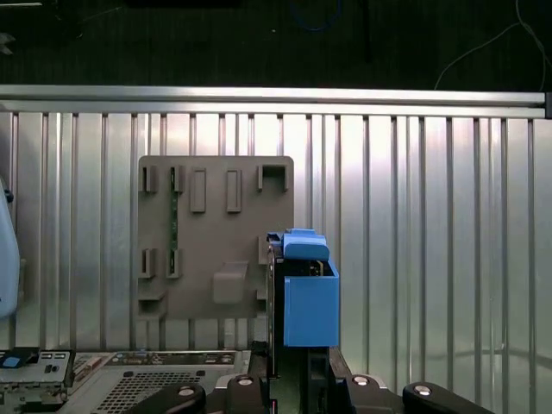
What's the depth of point (514, 143) in this frame, in meters?
=> Roughly 0.482 m.
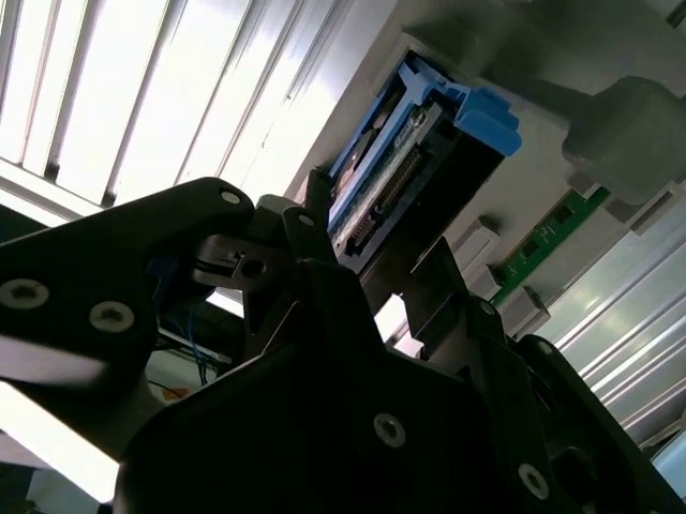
What's the depth of point (97, 134) in this frame, in meters?
=> Roughly 0.272 m.
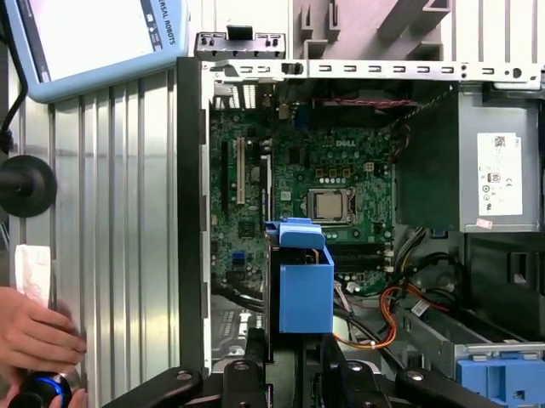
What's the depth of point (272, 25) in this frame, in meters?
=> Roughly 0.462 m.
